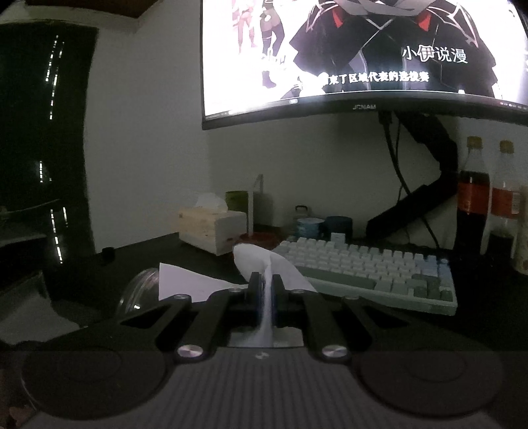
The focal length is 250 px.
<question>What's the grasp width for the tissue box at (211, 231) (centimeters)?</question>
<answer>8.6 centimeters.</answer>
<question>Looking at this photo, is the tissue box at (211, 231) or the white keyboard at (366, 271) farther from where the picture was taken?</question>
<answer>The tissue box.</answer>
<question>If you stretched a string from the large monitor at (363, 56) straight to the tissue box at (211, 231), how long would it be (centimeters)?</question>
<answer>40.3 centimeters.</answer>
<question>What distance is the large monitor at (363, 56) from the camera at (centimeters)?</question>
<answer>26.7 centimeters.</answer>
